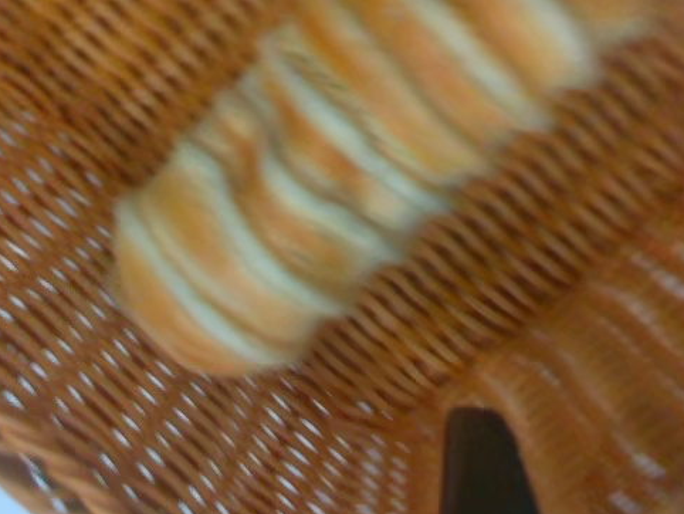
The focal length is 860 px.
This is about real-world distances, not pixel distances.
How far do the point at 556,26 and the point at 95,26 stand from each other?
4.87 inches

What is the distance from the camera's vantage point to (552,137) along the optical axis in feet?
0.774

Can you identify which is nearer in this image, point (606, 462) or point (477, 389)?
point (606, 462)

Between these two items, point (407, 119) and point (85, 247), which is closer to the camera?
point (407, 119)

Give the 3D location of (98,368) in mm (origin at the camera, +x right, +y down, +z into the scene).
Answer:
(-59, 27, 208)

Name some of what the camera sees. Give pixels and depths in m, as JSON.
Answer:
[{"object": "bread", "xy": [331, 190], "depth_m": 0.203}, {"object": "basket weave", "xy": [20, 264], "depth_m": 0.209}]

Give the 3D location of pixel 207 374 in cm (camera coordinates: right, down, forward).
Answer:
(-3.6, 3.2, 23.2)

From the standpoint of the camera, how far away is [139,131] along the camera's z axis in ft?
0.797

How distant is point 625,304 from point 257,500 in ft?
0.344

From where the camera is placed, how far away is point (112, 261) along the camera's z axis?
22.9 centimetres

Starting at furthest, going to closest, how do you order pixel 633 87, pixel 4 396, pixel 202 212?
pixel 633 87
pixel 202 212
pixel 4 396

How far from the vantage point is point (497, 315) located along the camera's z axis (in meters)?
0.250

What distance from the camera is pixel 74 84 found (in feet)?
0.789

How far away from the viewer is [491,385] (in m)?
0.237

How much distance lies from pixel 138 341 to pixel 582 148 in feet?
0.420

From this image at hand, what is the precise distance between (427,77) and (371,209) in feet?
0.113

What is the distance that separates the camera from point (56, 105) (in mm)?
242

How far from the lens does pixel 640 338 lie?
207 millimetres
